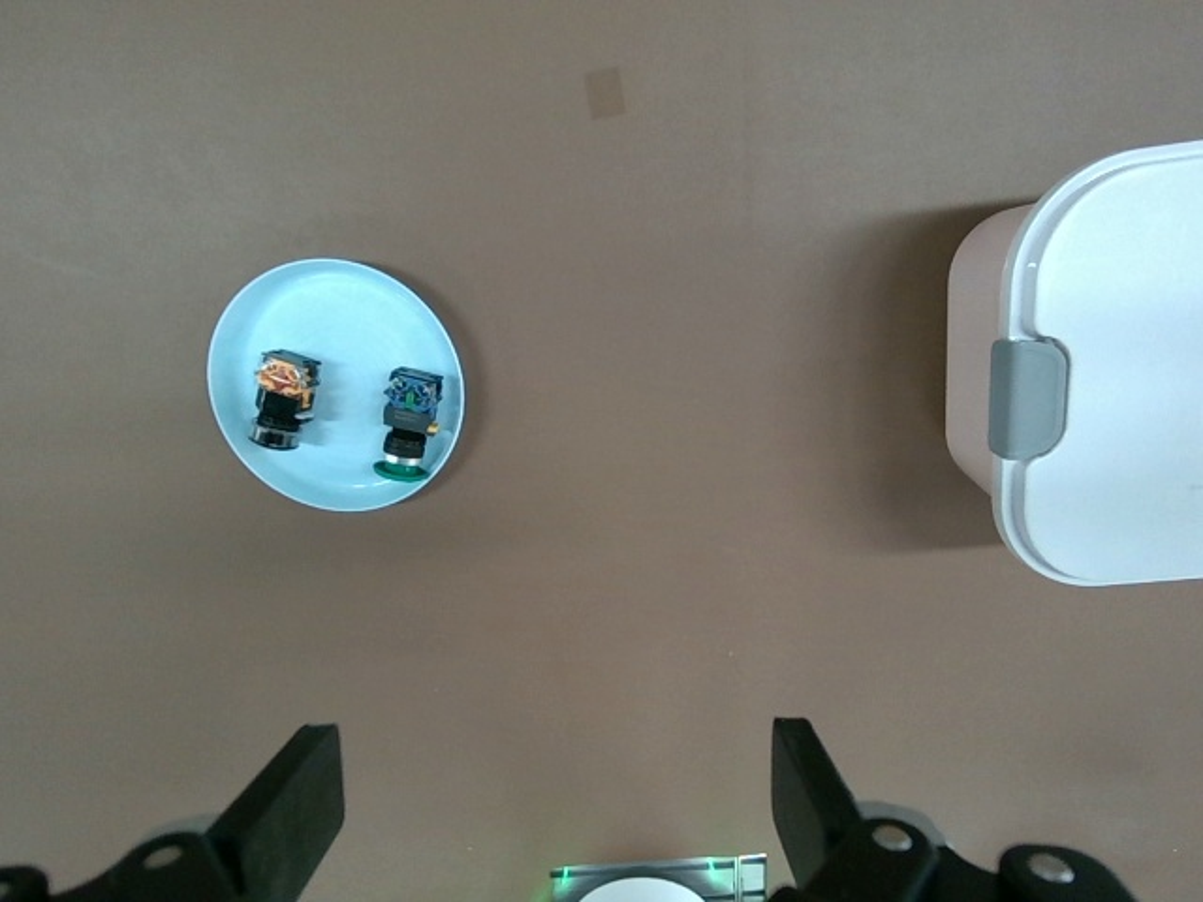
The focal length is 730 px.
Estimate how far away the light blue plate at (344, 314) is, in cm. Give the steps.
True size ≈ 18.3 cm
Edges: (209, 385), (463, 385)
Size in pixels = 463 - 209 = 254 px
Depth = focal length × true size / size in pixels = 730 × 18.3 / 254 = 52.6 cm
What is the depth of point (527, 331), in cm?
52.5
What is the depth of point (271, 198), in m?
0.50
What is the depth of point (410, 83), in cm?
47.9
